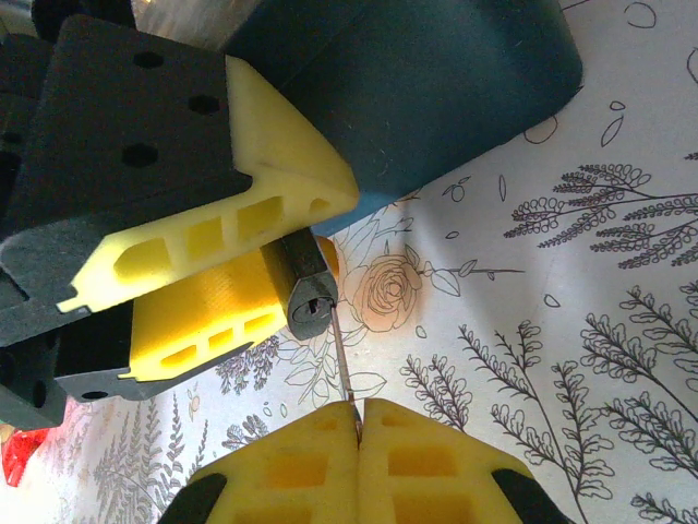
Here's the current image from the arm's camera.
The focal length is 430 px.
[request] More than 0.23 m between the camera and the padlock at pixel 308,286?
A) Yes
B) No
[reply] B
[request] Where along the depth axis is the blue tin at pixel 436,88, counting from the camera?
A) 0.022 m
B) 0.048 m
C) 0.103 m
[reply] C
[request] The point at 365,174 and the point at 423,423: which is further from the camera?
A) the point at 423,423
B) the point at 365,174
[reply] B
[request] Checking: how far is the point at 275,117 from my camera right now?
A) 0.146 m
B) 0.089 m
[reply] B
